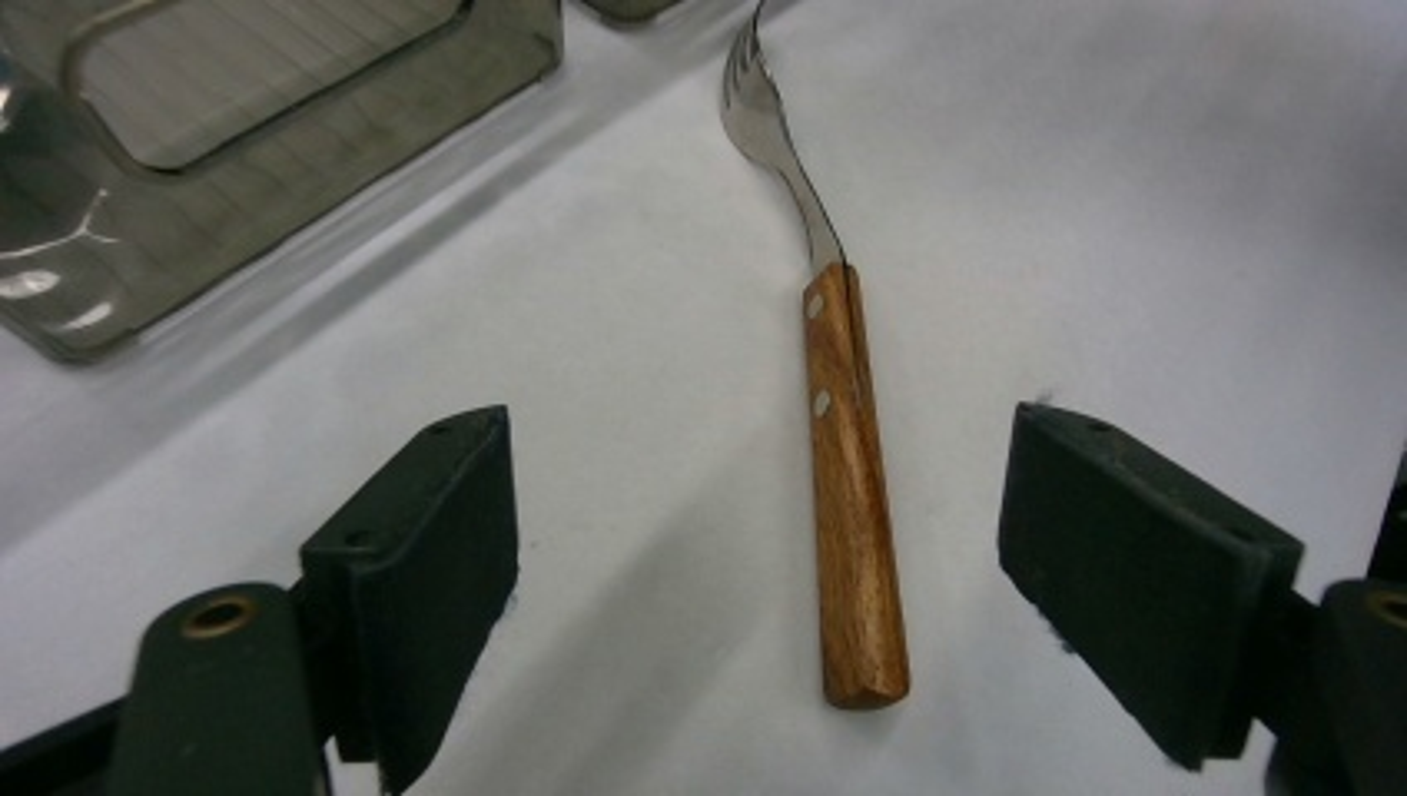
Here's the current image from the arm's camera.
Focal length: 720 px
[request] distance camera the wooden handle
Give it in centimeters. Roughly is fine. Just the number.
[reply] 13
